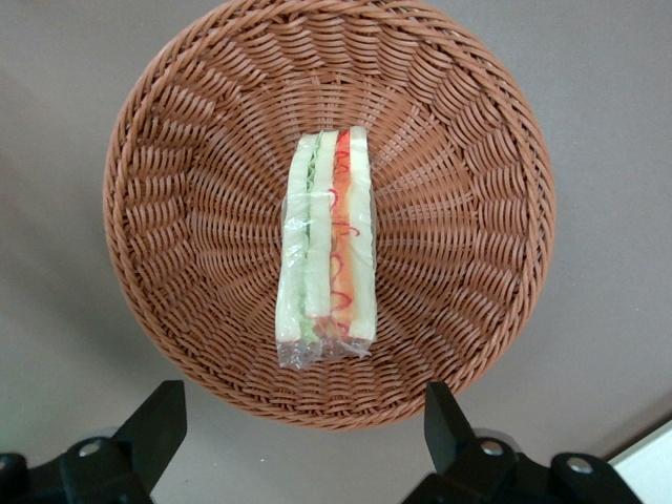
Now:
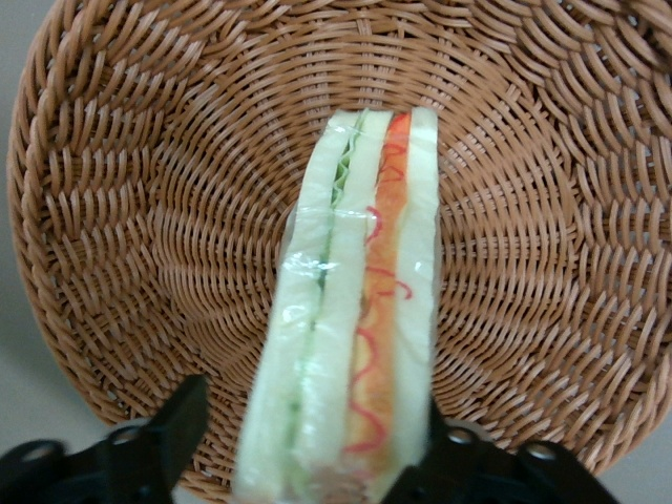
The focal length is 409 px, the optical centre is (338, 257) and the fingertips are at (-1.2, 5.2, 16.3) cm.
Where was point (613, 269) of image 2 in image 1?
[495, 215]
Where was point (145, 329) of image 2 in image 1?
[191, 298]
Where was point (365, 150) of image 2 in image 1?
[324, 156]
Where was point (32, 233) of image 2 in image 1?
[119, 232]
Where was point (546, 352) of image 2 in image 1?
[468, 281]
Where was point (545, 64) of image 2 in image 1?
[428, 91]
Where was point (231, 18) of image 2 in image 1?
[231, 85]
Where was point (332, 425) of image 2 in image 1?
[323, 297]
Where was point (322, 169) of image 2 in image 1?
[299, 171]
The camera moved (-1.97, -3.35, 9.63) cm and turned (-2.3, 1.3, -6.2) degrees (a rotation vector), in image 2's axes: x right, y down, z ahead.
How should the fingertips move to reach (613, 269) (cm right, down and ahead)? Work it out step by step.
In image 1: (495, 215)
Lens distortion: small
Corrected for the turn = (495, 215) rotated by (2.3, -1.3, 6.2) degrees = (490, 215)
Parallax in x = 490 - 613 = -123 px
Pixels from centre = 490 - 338 = 152 px
Depth = (focal length * move right - pixels from centre * move ahead) / parallax = (409 * (-1.97) - 152 * 9.63) / (-123) = (-805.73 - 1463.76) / (-123) = -2269.49 / (-123) = 18.5 cm
Right of the camera ≈ 12.6 cm
Down from the camera ≈ 0.5 cm
From the fingertips = (right, down, depth) - fingertips = (12.6, 0.5, 18.5) - (-1.2, 5.2, 16.3) = (13.8, -4.7, 2.2) cm
Is that point where the fingertips would close? no
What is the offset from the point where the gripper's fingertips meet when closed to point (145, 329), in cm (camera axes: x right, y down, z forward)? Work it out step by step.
In image 1: (191, 298)
Lens distortion: small
Corrected for the turn = (191, 298) rotated by (2.3, -1.3, 6.2) degrees = (178, 265)
Parallax in y = 265 - 329 = -64 px
Pixels from centre = 265 - 257 = 8 px
Depth = (focal length * move down - pixels from centre * move ahead) / parallax = (409 * (-3.35) - 8 * 9.63) / (-64) = (-1370.15 - 77.04) / (-64) = -1447.19 / (-64) = 22.6 cm
Right of the camera = (x - centre x) * depth / focal length = (145 - 338) * 22.6 / 409 = -10.7 cm
Down from the camera = (y - centre y) * depth / focal length = (329 - 257) * 22.6 / 409 = 4.0 cm
From the fingertips = (right, down, depth) - fingertips = (-10.7, 4.0, 22.6) - (-1.2, 5.2, 16.3) = (-9.5, -1.2, 6.3) cm
Is that point where the fingertips would close? no
